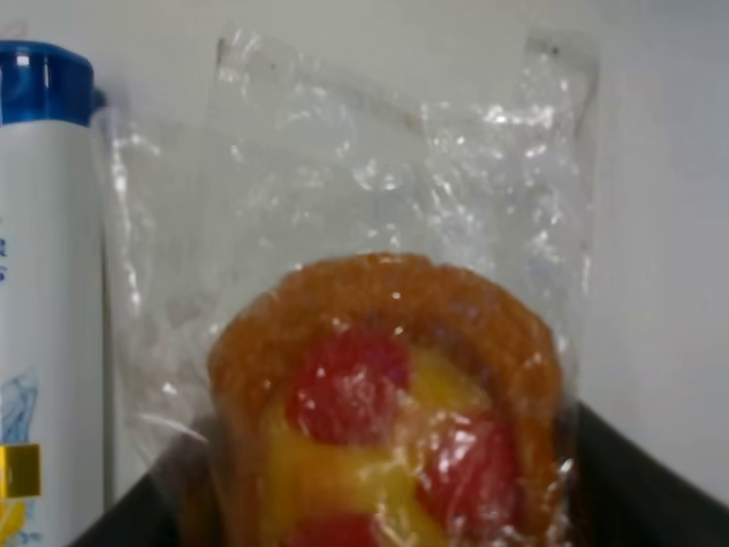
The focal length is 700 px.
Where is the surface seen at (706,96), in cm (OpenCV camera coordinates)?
(7.4, -3.8, 15.2)

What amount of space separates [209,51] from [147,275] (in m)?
0.06

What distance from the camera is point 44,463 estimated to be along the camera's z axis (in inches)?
6.44

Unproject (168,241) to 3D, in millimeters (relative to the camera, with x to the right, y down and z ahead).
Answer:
(-51, -8, 181)

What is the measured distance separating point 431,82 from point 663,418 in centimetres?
9.3

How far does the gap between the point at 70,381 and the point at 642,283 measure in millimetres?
133

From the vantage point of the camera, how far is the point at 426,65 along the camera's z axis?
0.557ft

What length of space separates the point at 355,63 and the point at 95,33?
7.5cm

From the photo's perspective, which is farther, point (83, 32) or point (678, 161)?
point (83, 32)

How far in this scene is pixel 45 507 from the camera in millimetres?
163

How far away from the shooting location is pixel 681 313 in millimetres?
151

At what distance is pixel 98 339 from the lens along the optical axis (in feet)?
0.57

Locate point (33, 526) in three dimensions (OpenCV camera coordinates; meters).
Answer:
(-0.075, 0.058, 0.161)

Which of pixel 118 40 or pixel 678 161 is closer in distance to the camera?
pixel 678 161

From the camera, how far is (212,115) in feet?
0.60

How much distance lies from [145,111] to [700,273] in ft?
0.46

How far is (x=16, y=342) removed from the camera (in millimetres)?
161

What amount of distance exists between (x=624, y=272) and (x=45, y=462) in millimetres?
138

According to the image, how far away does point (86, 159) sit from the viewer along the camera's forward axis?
17.4 cm

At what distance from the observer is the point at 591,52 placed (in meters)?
0.16
